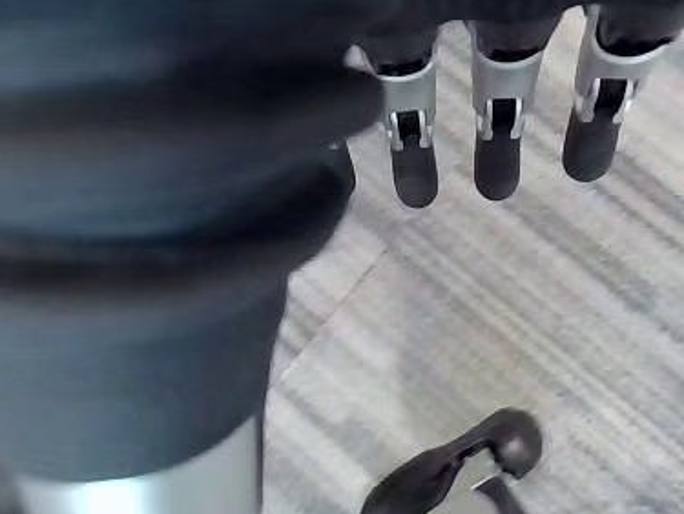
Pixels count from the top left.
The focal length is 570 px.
Is the point at (261, 299) farther from the camera than the point at (630, 174), or is it the other way around? -> point at (630, 174)
Tell me: the point at (524, 81) or the point at (661, 99), which is nearer the camera? -> point at (524, 81)
Let me know the depth of the point at (677, 263). Use inches. Round it. Digits only. -> 19
What's the distance to the point at (484, 365) from the camera position? Use inches. Round it. Digits only. -> 20
